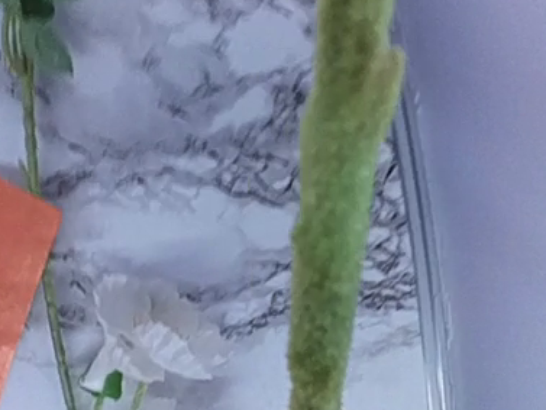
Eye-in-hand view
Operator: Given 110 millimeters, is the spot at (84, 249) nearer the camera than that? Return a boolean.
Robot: false
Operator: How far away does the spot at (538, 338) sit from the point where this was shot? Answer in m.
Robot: 0.294 meters
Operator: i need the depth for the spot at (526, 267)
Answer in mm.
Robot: 300 millimeters
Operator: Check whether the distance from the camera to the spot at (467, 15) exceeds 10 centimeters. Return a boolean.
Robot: true
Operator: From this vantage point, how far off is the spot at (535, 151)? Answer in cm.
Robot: 28.5 centimeters
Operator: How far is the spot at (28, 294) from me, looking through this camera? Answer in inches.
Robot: 8.2 inches
